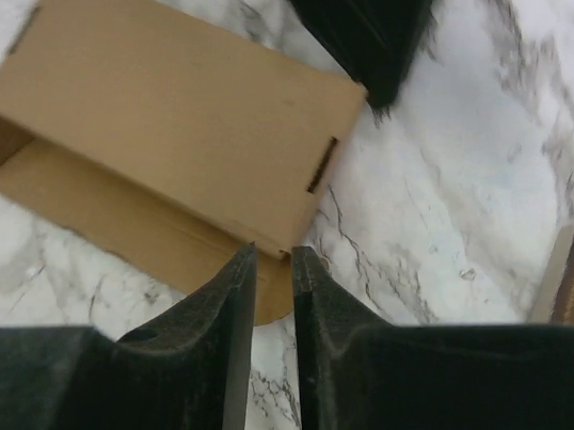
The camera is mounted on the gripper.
- Give the lateral move that would center the gripper on the box @ (166, 138). I need it in cm. Tell me briefly.
- 5.5 centimeters to the left, roughly.
- What forward advance puts the fingertips level with the box @ (166, 138) (cm)? Tell me briefly.
- Around 7.6 centimeters forward.
